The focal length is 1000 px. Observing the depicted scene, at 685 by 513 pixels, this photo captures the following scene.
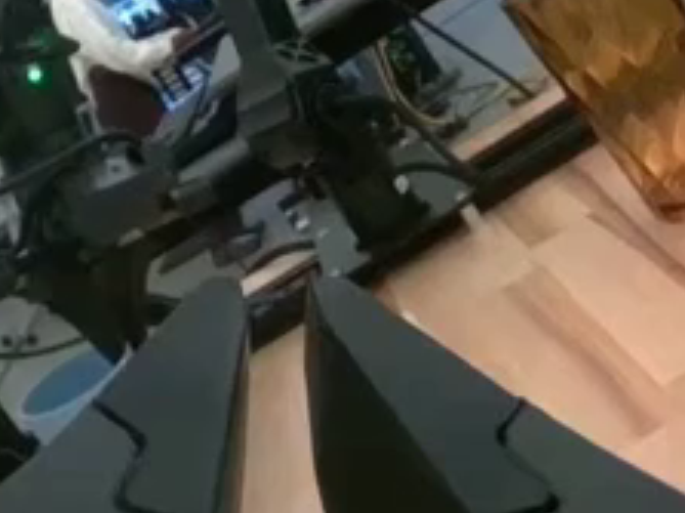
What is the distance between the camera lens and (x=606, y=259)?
593 mm

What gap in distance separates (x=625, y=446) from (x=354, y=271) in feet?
1.106

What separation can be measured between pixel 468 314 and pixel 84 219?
23.6cm

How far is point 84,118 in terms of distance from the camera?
1.992ft

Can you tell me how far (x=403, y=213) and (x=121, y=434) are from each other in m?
0.705

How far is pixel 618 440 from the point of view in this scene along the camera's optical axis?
442mm

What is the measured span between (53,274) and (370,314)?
0.537 metres

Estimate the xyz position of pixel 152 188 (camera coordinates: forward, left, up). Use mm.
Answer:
(583, 114, 40)

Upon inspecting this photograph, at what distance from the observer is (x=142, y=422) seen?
7.2 centimetres

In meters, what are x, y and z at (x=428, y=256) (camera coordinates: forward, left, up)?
(0.740, -0.059, 0.002)

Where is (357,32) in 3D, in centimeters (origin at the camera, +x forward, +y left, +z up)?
(114.5, -1.5, 26.0)

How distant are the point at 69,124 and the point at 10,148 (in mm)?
40

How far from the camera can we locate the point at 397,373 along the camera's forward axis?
3.34 inches

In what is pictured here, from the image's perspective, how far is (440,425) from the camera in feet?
0.249

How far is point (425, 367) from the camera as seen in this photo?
0.085m

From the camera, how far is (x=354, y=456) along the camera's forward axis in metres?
0.091

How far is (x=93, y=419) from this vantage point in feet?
0.233
